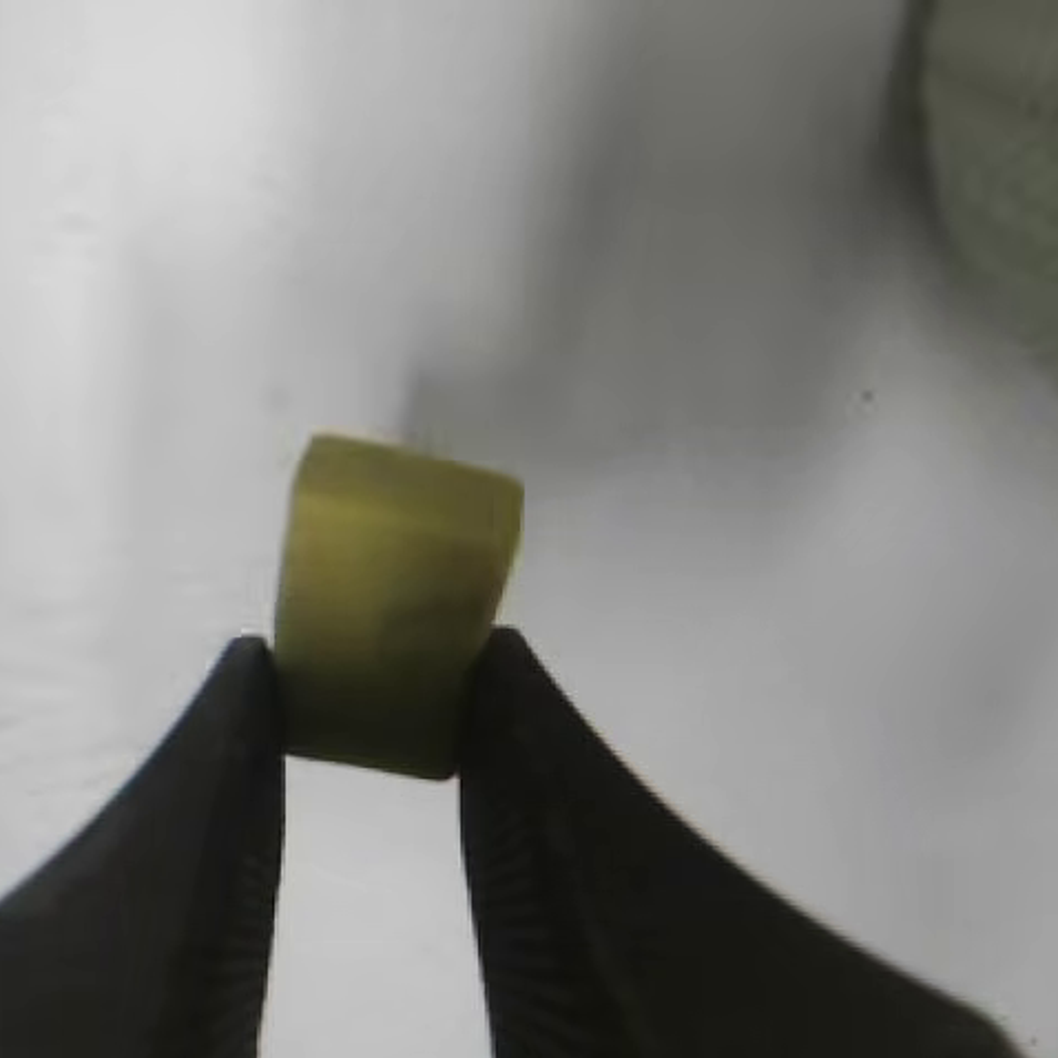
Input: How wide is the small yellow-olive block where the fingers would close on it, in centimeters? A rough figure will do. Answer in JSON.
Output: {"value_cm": 2}
